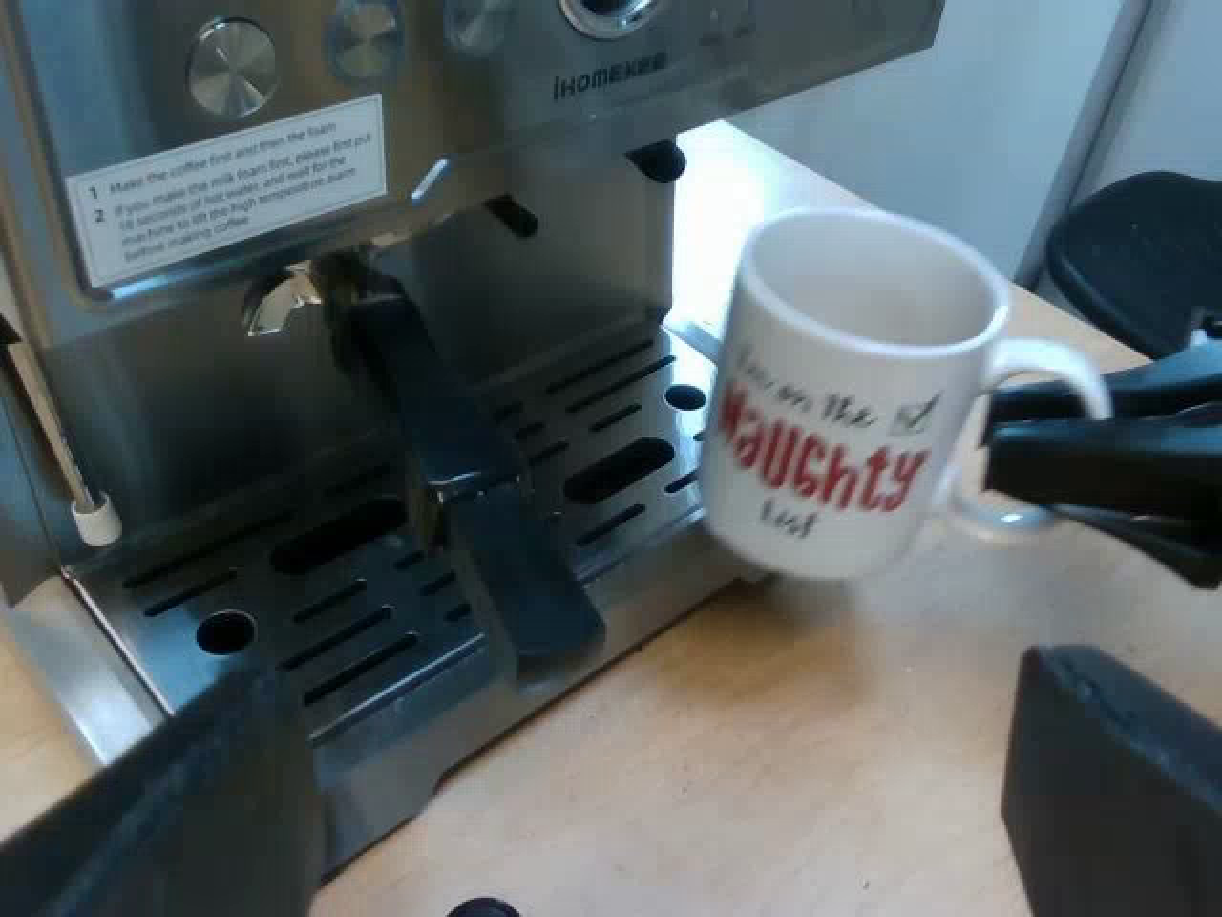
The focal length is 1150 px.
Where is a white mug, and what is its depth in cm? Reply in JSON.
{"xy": [841, 402], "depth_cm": 34.2}
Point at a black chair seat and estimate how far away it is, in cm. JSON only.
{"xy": [1127, 249], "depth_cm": 112.9}
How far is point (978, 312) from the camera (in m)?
0.361
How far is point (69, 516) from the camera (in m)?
0.393
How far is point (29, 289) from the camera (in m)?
0.223
